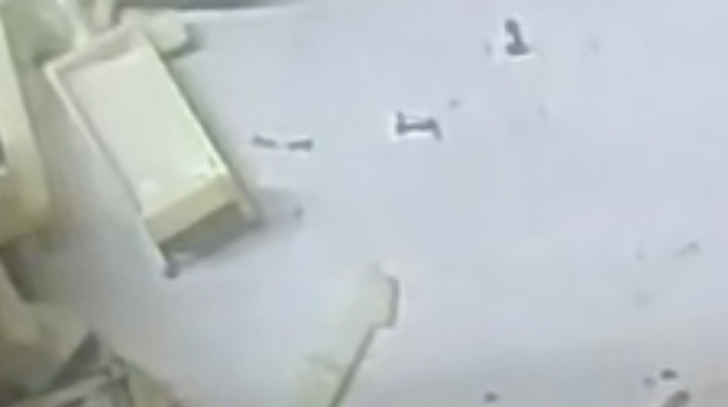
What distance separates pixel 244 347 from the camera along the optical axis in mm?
310

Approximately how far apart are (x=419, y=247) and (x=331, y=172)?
2.1cm

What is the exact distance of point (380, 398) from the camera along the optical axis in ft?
0.998

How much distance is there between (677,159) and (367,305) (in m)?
0.056

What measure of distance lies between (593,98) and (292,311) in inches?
2.41

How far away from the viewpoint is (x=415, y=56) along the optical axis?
327 millimetres

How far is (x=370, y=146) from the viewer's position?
323mm

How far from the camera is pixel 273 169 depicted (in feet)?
1.059

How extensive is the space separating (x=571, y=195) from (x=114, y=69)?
80 millimetres

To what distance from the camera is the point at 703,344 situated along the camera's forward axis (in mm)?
299

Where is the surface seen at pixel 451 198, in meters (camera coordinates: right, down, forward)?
(0.014, -0.001, 0.317)

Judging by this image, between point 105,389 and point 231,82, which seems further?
point 231,82

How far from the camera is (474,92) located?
0.323 meters

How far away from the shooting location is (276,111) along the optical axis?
1.076 feet

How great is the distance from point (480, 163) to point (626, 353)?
0.136ft

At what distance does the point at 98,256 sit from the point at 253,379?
0.035m

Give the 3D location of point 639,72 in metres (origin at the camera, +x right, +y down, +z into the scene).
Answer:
(0.046, -0.022, 0.321)

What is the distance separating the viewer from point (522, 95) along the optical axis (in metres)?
0.322

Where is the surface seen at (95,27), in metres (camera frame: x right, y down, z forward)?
(-0.046, -0.031, 0.337)
